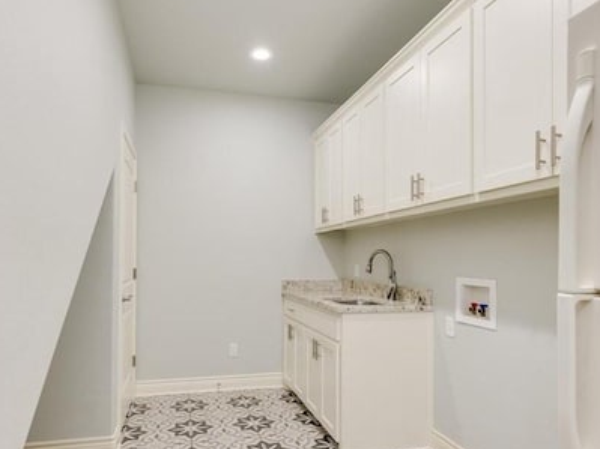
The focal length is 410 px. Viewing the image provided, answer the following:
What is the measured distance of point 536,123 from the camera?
161 cm

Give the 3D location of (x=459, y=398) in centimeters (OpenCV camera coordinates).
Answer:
(92, 102, 235)

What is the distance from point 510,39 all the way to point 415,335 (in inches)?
66.3

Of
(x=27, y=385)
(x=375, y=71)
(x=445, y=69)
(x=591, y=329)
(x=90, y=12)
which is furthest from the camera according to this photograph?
(x=375, y=71)

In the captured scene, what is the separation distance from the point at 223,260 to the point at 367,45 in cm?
214

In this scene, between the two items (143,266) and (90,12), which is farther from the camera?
(143,266)

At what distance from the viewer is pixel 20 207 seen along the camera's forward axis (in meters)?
0.96

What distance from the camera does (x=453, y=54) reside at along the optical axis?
2.11 metres

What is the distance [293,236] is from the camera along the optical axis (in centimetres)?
399

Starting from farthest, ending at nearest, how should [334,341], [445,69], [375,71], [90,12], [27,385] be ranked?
[375,71]
[334,341]
[445,69]
[90,12]
[27,385]

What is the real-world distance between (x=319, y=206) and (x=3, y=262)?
312cm

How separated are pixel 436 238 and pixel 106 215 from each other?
2091 mm

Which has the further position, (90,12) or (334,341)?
(334,341)

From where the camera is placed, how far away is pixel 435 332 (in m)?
2.59

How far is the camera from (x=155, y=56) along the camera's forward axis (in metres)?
3.22

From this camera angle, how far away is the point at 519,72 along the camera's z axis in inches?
67.4

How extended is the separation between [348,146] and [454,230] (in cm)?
116

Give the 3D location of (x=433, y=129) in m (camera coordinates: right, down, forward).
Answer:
(0.70, -0.49, 2.24)

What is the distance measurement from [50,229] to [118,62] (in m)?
1.81

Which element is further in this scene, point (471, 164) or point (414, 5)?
point (414, 5)

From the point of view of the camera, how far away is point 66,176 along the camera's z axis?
1.40 meters

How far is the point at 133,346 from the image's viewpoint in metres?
3.31

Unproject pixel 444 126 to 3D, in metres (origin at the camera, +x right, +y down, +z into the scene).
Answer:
(0.73, -0.48, 2.16)
